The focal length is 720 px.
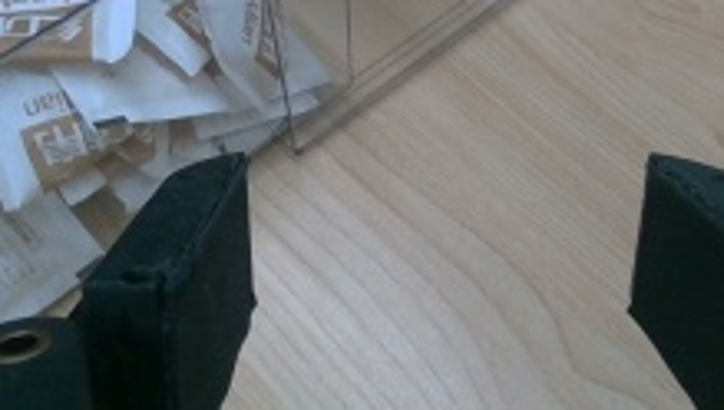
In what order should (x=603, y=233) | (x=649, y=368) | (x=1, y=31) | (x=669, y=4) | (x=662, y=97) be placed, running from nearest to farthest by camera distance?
(x=1, y=31)
(x=649, y=368)
(x=603, y=233)
(x=662, y=97)
(x=669, y=4)

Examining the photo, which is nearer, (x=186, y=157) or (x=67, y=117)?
(x=67, y=117)

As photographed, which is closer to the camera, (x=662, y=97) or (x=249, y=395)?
(x=249, y=395)

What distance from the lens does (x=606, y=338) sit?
22.6cm

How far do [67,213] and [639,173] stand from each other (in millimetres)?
192

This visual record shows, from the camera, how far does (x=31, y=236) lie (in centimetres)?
21.1

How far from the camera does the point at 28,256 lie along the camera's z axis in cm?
21.4

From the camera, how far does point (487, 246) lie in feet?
0.80

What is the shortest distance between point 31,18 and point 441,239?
14.4cm

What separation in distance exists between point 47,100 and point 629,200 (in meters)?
0.19

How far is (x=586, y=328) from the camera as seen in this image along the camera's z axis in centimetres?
22.8

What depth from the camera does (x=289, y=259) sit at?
0.804 ft

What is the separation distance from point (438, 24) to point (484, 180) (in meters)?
0.07

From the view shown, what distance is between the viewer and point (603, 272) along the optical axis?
0.24 m

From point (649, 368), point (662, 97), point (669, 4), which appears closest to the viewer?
point (649, 368)

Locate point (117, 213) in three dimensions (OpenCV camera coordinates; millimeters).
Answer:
(-76, 2, 228)

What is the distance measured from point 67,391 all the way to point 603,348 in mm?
194

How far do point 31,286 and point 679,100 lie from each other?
0.24 m

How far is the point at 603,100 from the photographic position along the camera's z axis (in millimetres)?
274

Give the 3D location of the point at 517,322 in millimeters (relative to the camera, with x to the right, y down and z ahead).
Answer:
(50, 37, 230)

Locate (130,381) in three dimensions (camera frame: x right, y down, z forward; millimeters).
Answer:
(-23, 17, 73)

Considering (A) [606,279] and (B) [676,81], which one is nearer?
(A) [606,279]

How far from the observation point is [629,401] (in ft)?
0.71
